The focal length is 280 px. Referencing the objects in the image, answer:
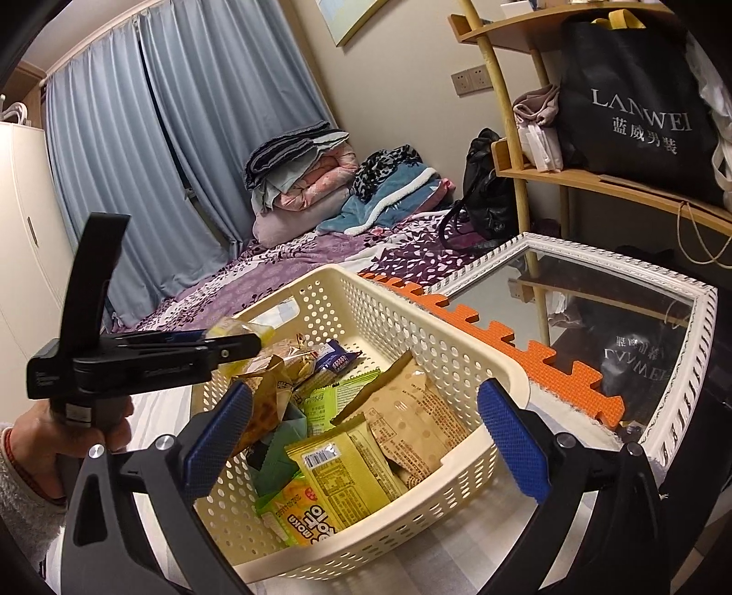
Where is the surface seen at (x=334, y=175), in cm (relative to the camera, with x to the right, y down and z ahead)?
(-15.4, -62.0, 128.0)

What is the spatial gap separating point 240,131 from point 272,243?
0.808 meters

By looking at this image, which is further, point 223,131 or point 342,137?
point 223,131

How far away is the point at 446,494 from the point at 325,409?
0.128 m

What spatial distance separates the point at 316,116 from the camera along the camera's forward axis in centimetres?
147.6

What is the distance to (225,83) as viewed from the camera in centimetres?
117.2

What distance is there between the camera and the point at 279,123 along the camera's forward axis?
145.2cm

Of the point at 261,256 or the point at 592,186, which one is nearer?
the point at 592,186

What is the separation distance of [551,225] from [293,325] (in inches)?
30.72

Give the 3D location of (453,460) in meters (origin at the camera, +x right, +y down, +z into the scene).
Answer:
(0.035, 0.063, 0.096)

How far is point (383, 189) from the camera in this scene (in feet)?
3.733

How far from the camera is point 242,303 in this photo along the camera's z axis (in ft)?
3.021

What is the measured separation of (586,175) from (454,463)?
53.8 cm

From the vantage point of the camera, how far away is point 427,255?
0.738m

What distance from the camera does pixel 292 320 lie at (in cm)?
33.8

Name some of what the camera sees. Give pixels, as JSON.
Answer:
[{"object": "packet", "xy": [233, 327]}, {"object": "white-framed mirror", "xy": [617, 293]}]

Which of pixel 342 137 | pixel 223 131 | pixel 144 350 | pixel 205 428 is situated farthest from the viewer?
pixel 223 131

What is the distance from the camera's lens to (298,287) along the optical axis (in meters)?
0.333
